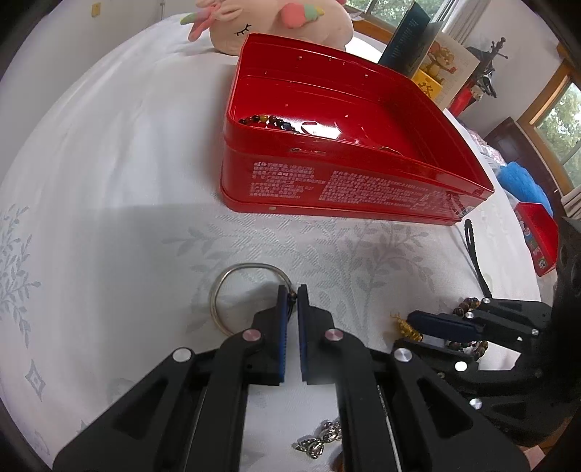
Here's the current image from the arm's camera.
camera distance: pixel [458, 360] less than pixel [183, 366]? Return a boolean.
False
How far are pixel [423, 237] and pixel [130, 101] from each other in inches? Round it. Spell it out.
Fourteen inches
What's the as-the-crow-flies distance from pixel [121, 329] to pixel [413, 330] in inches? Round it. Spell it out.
Eight inches
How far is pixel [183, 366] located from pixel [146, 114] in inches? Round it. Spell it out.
Nine inches
